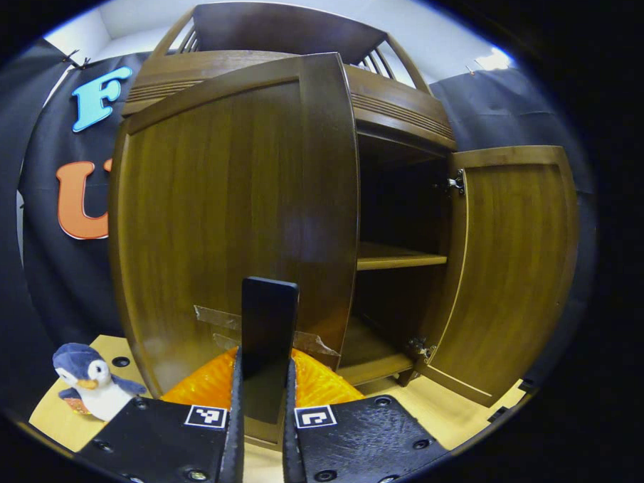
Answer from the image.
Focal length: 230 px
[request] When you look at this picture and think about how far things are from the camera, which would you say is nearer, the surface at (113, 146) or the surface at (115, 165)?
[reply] The closer one is the surface at (115, 165).
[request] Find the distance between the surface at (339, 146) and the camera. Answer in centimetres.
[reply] Around 13.2 centimetres.
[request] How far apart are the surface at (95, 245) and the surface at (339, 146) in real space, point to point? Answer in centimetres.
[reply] About 72.6 centimetres, straight-line.
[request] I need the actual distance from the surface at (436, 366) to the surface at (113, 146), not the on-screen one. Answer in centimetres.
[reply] ~105.9 centimetres
